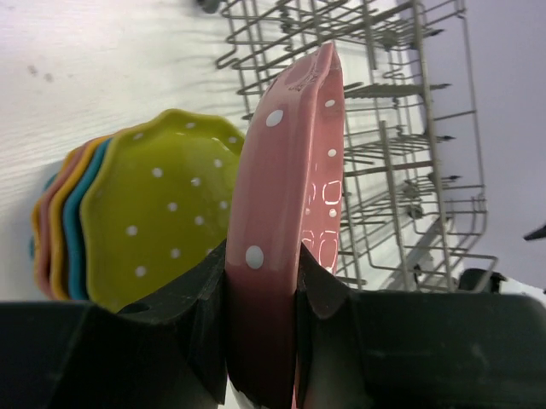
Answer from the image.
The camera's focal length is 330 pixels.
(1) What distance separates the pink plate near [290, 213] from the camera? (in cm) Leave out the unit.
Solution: 9.6
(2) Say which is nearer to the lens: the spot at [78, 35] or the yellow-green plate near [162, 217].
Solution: yellow-green plate near [162, 217]
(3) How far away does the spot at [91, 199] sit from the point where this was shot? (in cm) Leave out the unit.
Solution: 19.8
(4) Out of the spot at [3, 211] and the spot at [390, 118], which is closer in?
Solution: spot at [3, 211]
